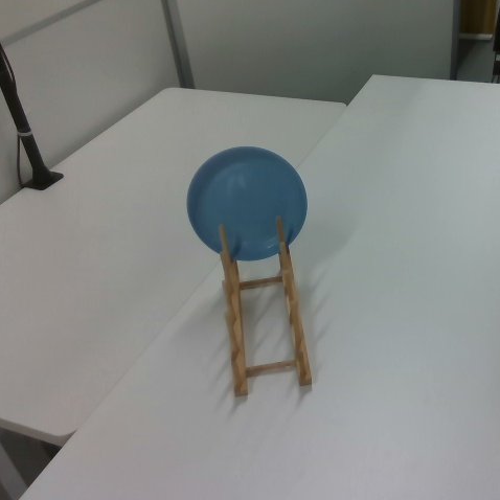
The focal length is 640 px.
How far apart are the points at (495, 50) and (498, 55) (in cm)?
2.3
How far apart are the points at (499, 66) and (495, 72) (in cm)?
1.3
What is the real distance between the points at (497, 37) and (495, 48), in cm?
1.7
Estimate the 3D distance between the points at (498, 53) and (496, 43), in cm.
2.7
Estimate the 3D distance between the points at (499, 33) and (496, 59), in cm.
5.3
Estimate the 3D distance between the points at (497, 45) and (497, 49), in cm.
0.6
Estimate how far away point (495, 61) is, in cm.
97.8
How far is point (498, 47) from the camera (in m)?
0.941
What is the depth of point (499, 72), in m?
0.981
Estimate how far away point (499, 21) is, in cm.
91.9
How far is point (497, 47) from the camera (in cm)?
94.1
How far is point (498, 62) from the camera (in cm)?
97.0
